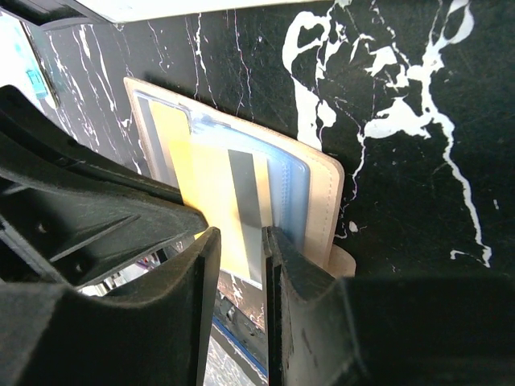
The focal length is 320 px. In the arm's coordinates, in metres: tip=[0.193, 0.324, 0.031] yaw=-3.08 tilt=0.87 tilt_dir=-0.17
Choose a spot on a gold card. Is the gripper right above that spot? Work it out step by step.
Gold card: at (213, 201)
Where the gripper would land: (255, 222)
Offset right in the image ~ -0.026 m
Offset up in the image ~ 0.001 m
Image right, in the arm's axes = (cos(yaw), sin(yaw)) = (cos(-3.08), sin(-3.08)) = (-0.998, -0.062)
Image up, in the arm's axes = (-sin(yaw), cos(yaw)) = (0.062, -0.998)
Move = offset right * image right + offset up * image up = -0.026 * (-0.998, -0.062) + 0.001 * (0.062, -0.998) = (0.026, 0.001) m
Target = tip + move = (0.193, 0.324) + (0.026, 0.001) = (0.219, 0.325) m
Distance to move = sqrt(0.026**2 + 0.001**2) = 0.026 m
Lined up (within 0.02 m)? 0.026 >= 0.02, so no
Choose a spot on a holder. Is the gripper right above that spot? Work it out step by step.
Holder: at (322, 185)
Where the gripper would land: (255, 222)
Offset right in the image ~ 0.031 m
Offset up in the image ~ 0.040 m
Image right, in the arm's axes = (cos(yaw), sin(yaw)) = (cos(-3.08), sin(-3.08)) = (-0.998, -0.062)
Image up, in the arm's axes = (-sin(yaw), cos(yaw)) = (0.062, -0.998)
Move = offset right * image right + offset up * image up = 0.031 * (-0.998, -0.062) + 0.040 * (0.062, -0.998) = (-0.028, -0.042) m
Target = tip + move = (0.193, 0.324) + (-0.028, -0.042) = (0.165, 0.282) m
Distance to move = sqrt((-0.028)**2 + (-0.042)**2) = 0.050 m
Lined up (within 0.02 m)? 0.050 >= 0.02, so no
